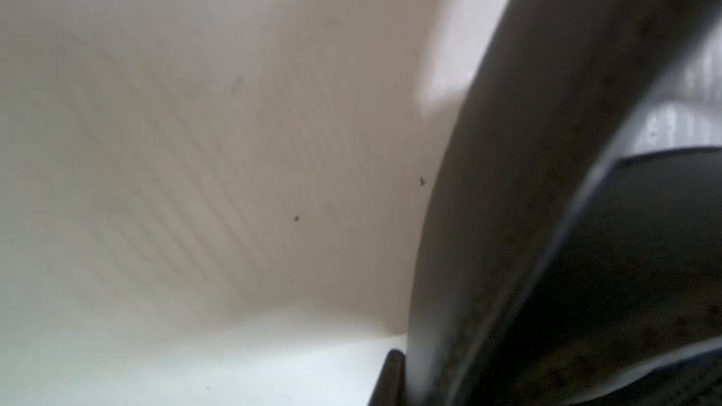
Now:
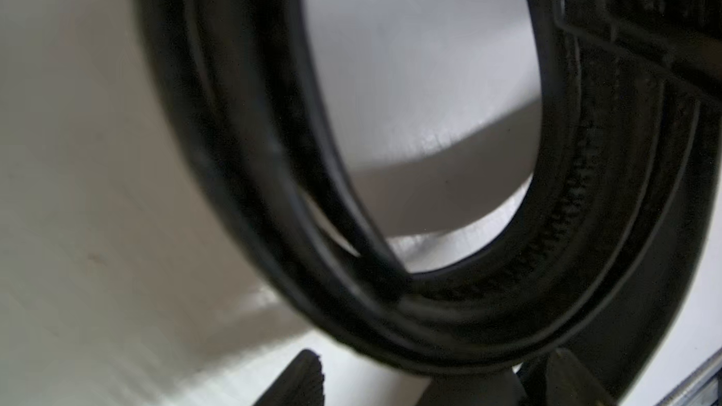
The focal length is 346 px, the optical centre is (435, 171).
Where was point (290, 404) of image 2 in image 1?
on the gripper
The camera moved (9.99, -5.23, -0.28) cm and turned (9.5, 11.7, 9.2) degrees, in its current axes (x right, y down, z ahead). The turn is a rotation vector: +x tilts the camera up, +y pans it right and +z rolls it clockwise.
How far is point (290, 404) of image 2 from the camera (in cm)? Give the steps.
Same point in image 1: it moves with the camera, so can't triangulate
Estimated depth ≈ 7.5 cm
